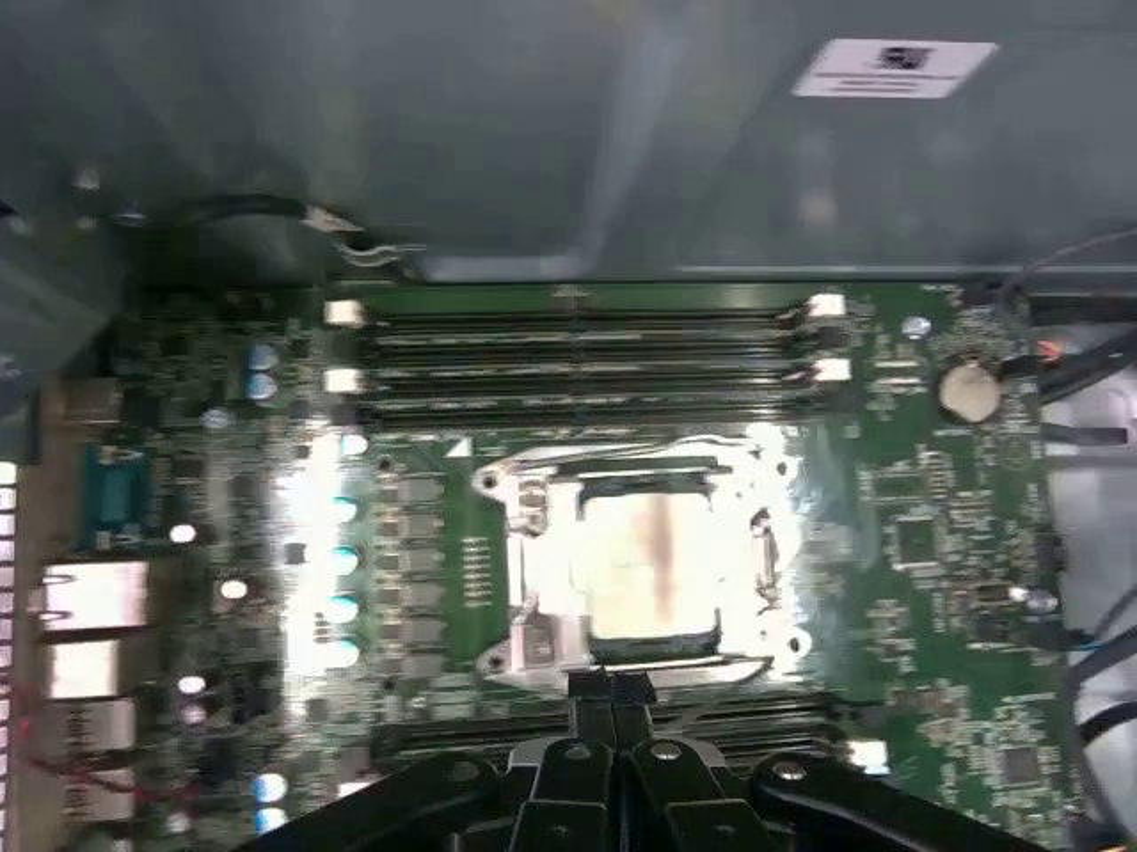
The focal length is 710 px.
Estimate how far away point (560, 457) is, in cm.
22.1
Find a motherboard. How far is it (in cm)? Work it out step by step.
Location: (381, 506)
Endpoints: (45, 568), (1059, 563)
Span in pixels = sqrt((1059 - 45)^2 + (568 - 563)^2) = 1014 px
Actual span ≈ 30.6 cm
Depth = focal length * actual span / span in pixels = 710 * 30.6 / 1014 = 21.4 cm
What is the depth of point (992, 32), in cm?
11.8
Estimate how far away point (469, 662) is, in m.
0.215
